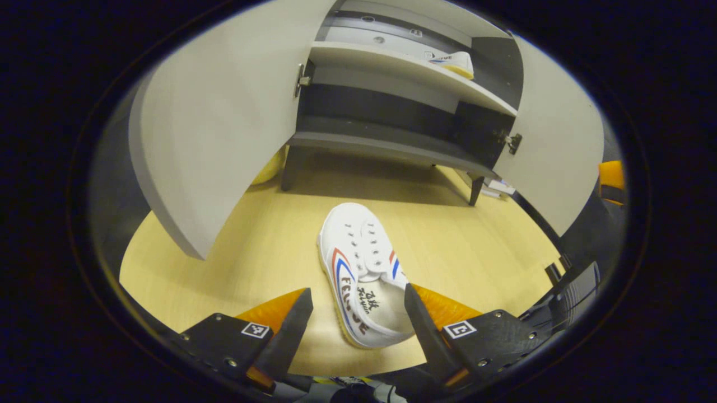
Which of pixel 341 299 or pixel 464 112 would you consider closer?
pixel 341 299

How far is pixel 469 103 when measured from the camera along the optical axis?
395mm

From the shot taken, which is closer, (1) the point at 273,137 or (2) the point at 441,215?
(1) the point at 273,137

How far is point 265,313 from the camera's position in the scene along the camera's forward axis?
87 millimetres

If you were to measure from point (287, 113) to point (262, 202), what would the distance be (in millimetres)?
187

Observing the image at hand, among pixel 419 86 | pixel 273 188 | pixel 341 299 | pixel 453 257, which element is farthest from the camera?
pixel 419 86

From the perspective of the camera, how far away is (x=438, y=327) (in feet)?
0.232

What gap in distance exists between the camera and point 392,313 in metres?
0.149

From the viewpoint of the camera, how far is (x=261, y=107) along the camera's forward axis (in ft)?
0.391

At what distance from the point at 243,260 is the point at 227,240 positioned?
0.171 ft

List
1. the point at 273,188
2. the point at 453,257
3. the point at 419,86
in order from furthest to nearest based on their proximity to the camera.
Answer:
the point at 419,86
the point at 273,188
the point at 453,257

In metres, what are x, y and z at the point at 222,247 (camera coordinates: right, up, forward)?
(-0.199, -0.074, 0.199)

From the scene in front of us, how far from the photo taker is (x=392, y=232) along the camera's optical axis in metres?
0.294

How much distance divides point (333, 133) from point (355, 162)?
0.201m

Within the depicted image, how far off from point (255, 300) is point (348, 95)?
0.564 meters

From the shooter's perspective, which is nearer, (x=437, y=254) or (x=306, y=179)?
(x=437, y=254)

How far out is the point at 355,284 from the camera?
160 millimetres

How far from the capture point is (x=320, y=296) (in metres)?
0.180

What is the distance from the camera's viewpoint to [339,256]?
7.45 inches

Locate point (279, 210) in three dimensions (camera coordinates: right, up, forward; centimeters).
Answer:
(-13.6, -1.4, 29.0)

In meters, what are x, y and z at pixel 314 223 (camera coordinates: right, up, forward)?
(-0.070, -0.038, 0.281)

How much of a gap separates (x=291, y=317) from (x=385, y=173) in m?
0.438

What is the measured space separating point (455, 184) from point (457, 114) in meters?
0.274
